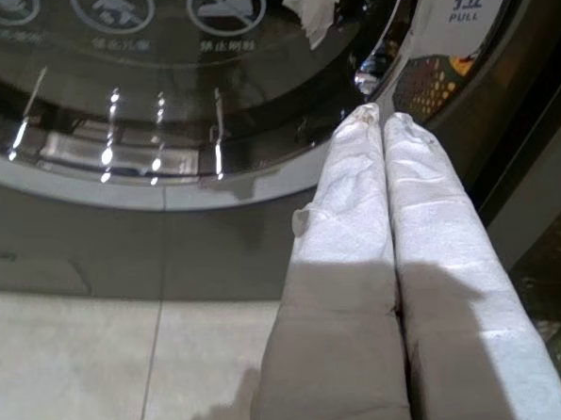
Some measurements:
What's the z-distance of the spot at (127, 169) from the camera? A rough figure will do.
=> 52 cm.
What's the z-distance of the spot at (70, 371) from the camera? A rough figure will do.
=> 81 cm.
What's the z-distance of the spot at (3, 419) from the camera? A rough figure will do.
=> 78 cm.
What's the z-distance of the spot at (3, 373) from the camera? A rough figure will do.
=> 81 cm.
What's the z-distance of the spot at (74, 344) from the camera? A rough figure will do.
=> 82 cm.
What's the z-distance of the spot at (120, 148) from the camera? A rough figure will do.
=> 51 cm.
